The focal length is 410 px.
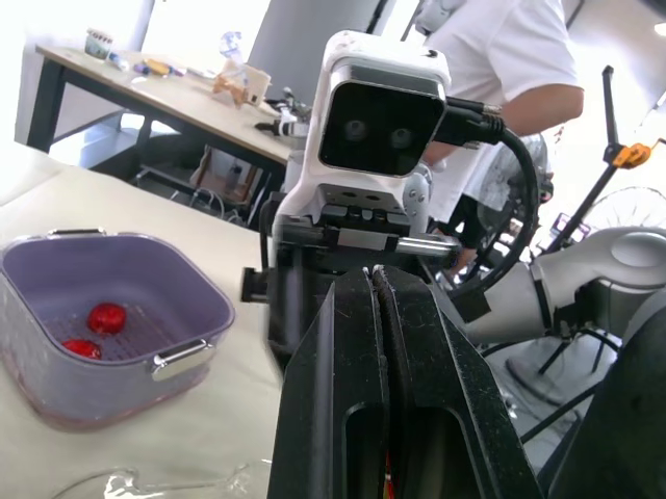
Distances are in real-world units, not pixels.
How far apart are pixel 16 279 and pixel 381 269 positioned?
0.334 meters

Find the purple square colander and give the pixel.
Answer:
(157,272)

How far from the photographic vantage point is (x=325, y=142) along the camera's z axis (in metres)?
0.160

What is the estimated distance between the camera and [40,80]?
106.3 centimetres

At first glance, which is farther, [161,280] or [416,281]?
[161,280]

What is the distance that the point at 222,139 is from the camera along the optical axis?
118.1 centimetres

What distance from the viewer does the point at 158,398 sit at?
319 mm

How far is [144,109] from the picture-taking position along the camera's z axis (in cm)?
113.3

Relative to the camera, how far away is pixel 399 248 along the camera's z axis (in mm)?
168

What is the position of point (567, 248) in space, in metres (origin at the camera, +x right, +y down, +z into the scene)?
(0.194, 0.000, 0.338)

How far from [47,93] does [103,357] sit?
3.483ft

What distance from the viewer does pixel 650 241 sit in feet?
0.941

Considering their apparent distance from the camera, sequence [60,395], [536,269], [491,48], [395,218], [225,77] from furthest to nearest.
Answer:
[225,77] > [491,48] > [536,269] > [60,395] > [395,218]

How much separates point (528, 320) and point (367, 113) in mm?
261

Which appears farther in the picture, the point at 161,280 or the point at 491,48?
the point at 491,48

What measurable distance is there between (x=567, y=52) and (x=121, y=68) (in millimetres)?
1201

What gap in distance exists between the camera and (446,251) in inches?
6.91

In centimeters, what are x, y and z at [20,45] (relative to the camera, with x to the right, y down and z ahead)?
(-73.9, -48.0, 95.5)

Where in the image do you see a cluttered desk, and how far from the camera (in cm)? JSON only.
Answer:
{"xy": [157, 99], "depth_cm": 114.1}
